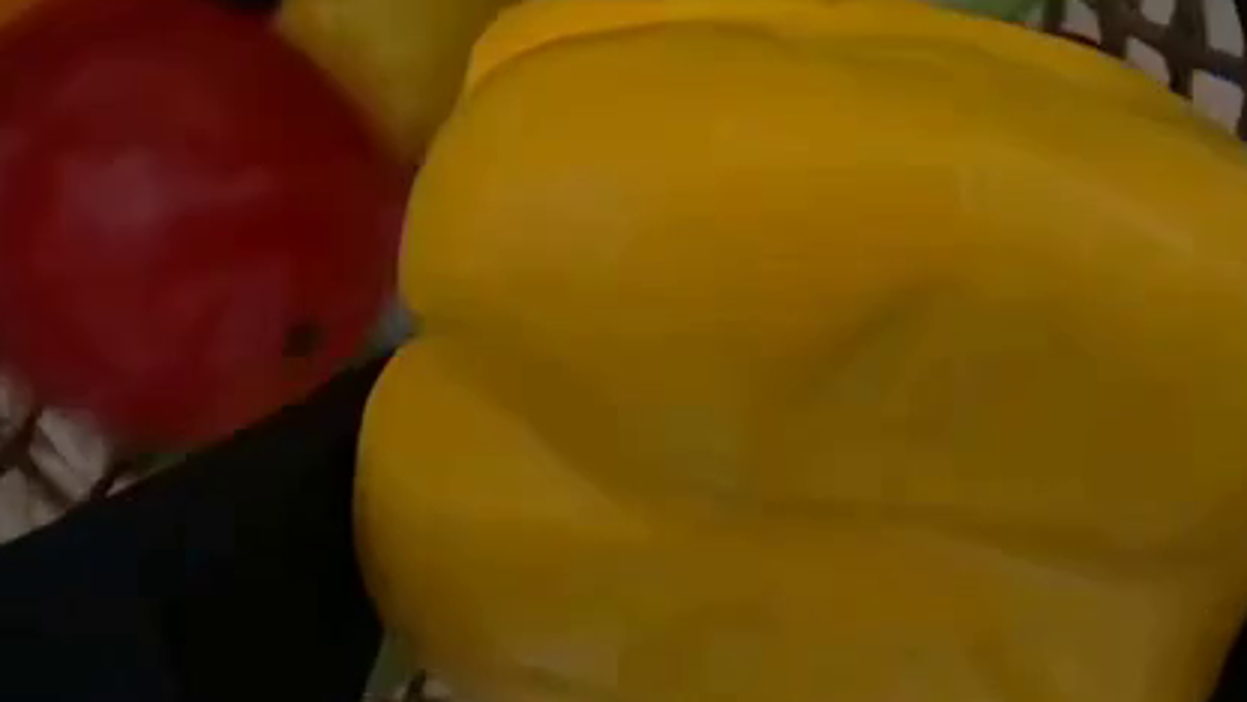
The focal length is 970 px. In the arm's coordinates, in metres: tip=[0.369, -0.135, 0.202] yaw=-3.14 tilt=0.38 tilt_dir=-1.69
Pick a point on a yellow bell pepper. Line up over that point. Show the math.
Yellow bell pepper: pixel (876, 346)
Going straight down, the gripper lands at: (762, 404)
Gap right in the picture ≈ 0.002 m
Gap up in the picture ≈ 0.011 m
Picture right, in the arm's axes = (cos(yaw), sin(yaw)) = (cos(-3.14), sin(-3.14)) = (-1.000, -0.002)
Picture up, in the arm's axes = (-sin(yaw), cos(yaw)) = (0.002, -1.000)
Move = gap right × picture right + gap up × picture up = 0.002 × (-1.000, -0.002) + 0.011 × (0.002, -1.000) = (-0.002, -0.011) m
New position = tip + move = (0.369, -0.135) + (-0.002, -0.011) = (0.367, -0.146) m
Length of the move = √((-0.002)² + (-0.011)²) = 0.011 m
Lined up before the move (within 0.02 m)? 0.011 < 0.02, so yes
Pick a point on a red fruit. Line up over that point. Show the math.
Red fruit: pixel (142, 196)
Going straight down, the gripper lands at: (762, 404)
Gap right in the picture ≈ -0.088 m
Gap up in the picture ≈ 0.026 m
Picture right, in the arm's axes = (cos(yaw), sin(yaw)) = (cos(-3.14), sin(-3.14)) = (-1.000, -0.002)
Picture up, in the arm's axes = (-sin(yaw), cos(yaw)) = (0.002, -1.000)
Move = gap right × picture right + gap up × picture up = -0.088 × (-1.000, -0.002) + 0.026 × (0.002, -1.000) = (0.088, -0.026) m
New position = tip + move = (0.369, -0.135) + (0.088, -0.026) = (0.457, -0.161) m
Length of the move = √(0.088² + (-0.026)²) = 0.092 m
Lined up before the move (within 0.02 m)? 0.092 ≥ 0.02, so no
